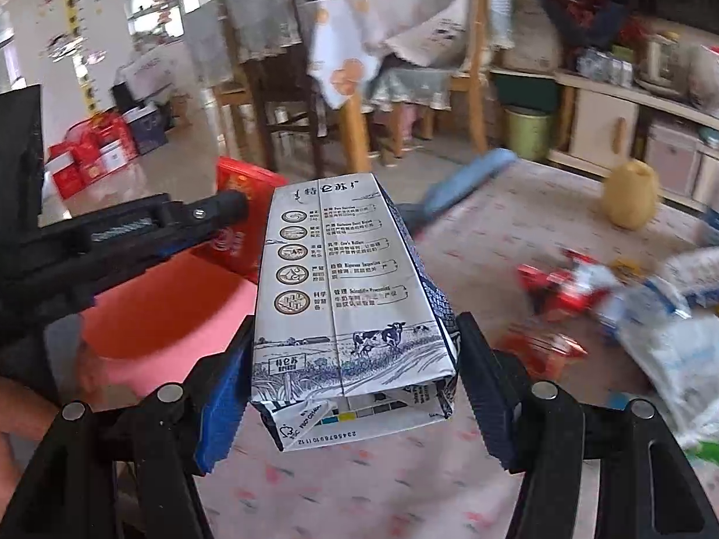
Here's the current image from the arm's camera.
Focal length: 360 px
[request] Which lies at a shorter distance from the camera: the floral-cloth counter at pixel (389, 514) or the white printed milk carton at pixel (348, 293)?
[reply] Of the floral-cloth counter at pixel (389, 514) and the white printed milk carton at pixel (348, 293), the one in front from the camera's view is the white printed milk carton.
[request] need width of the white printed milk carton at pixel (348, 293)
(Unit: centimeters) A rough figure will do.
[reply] To fit around the white printed milk carton at pixel (348, 293), the fingers should spread 6 cm.
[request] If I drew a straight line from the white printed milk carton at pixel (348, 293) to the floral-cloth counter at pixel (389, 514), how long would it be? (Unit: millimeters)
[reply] Measured in 3D, the distance from the white printed milk carton at pixel (348, 293) to the floral-cloth counter at pixel (389, 514) is 155 mm.
